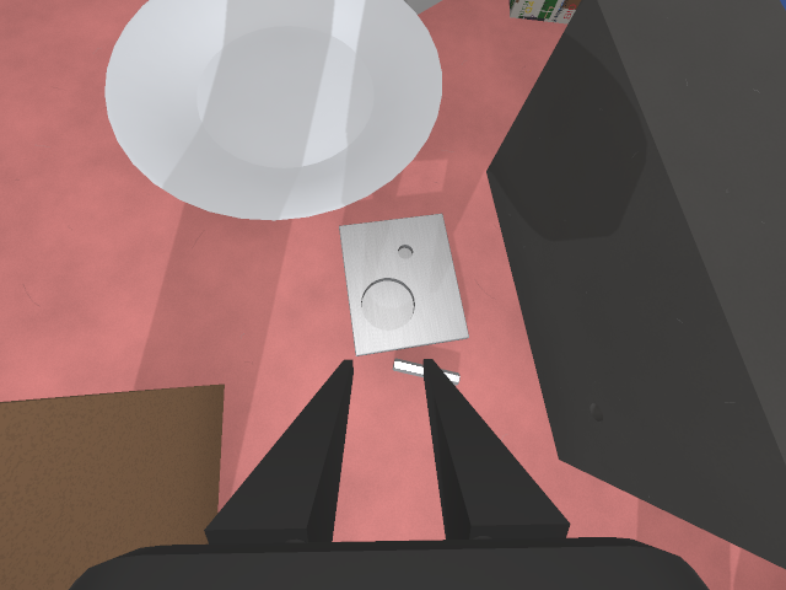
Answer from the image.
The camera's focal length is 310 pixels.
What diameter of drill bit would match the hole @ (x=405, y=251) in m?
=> 0.009
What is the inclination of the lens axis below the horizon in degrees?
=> 76
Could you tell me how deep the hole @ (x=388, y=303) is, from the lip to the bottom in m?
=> 0.006
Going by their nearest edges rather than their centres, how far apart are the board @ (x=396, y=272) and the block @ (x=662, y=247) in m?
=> 0.038
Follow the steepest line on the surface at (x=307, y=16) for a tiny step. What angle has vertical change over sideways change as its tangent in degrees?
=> 21
